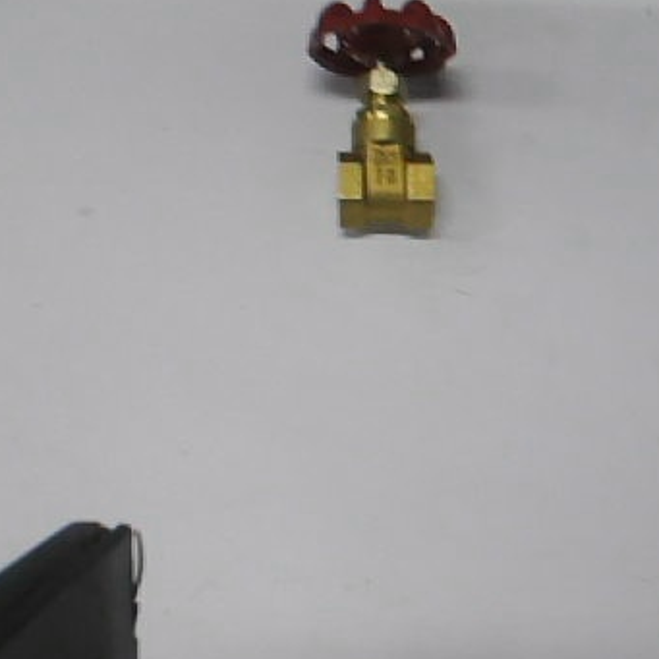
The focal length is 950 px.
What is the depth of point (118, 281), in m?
0.338
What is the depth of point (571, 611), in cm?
30.6
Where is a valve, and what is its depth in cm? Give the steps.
Location: (377, 43)
Edge pixels: (381, 2), (381, 229)
Size in pixels = 229 - 2 = 227 px
Physical size: about 7.7 cm
Distance from the camera = focal length * physical size / size in pixels = 950 * 7.7 / 227 = 32.2 cm
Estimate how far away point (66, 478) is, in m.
0.312
